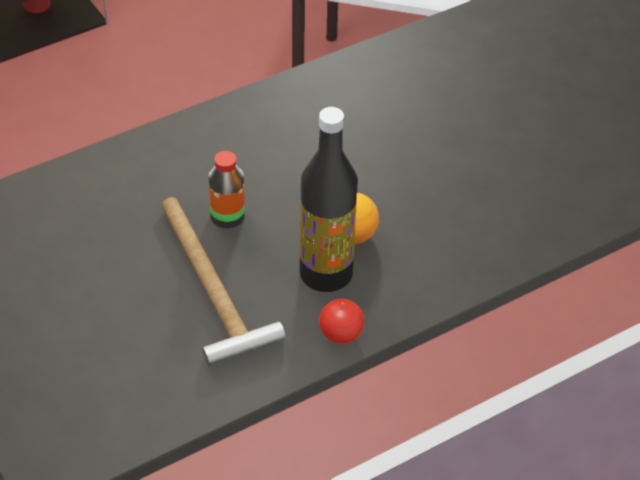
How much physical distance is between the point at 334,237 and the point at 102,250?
1.169 ft

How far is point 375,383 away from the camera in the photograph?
289.6 centimetres

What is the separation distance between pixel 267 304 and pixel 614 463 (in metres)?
0.519

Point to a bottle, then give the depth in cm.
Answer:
(226,191), 203.6 cm

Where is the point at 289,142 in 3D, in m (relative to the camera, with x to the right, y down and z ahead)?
(-0.047, -0.151, 2.218)

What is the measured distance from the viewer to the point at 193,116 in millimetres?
2254

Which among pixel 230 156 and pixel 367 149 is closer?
pixel 230 156

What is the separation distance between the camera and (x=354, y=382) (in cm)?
289.7

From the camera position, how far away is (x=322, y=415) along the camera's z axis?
284.0 centimetres

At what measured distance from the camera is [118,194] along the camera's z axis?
2.135m

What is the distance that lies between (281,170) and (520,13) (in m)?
0.559

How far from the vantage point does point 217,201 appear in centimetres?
205.6

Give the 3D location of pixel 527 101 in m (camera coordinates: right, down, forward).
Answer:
(0.332, -0.222, 2.293)

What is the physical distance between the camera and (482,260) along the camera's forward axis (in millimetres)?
2060

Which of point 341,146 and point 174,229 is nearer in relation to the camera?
point 341,146

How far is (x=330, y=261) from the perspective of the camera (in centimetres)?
196.6

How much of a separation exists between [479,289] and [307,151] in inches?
14.51

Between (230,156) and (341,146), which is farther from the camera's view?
(230,156)
